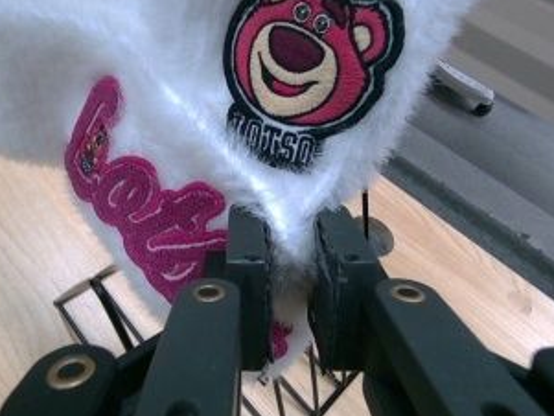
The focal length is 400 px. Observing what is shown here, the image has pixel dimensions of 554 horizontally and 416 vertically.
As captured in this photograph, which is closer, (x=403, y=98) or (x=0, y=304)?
(x=403, y=98)

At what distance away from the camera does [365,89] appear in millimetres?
86

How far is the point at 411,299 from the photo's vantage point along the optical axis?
0.232 feet

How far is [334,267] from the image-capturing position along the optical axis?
3.20 inches

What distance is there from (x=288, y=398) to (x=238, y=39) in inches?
10.73

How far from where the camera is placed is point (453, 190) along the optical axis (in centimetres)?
137.5

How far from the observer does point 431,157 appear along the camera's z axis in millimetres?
1460

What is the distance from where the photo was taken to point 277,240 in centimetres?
9.4

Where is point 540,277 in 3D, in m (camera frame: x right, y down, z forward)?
(0.776, 0.204, 1.230)

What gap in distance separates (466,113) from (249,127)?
1.813 m

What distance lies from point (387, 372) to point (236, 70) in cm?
7.1

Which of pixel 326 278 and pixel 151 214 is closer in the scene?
pixel 326 278

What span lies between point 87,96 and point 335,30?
0.267ft

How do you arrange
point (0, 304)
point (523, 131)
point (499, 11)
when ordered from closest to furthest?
point (0, 304), point (499, 11), point (523, 131)

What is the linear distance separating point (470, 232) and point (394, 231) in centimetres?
98.2

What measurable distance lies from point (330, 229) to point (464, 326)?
0.034 m

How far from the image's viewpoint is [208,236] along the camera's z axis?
0.346 feet

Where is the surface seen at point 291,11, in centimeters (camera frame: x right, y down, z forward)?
(0.3, -4.2, 8.6)

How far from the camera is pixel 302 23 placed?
3.38 inches

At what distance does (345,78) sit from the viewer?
87mm

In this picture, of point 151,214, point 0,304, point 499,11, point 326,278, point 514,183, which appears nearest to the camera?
point 326,278

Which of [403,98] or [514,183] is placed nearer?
[403,98]

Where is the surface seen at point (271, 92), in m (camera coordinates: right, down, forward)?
(-0.001, -0.026, 0.091)
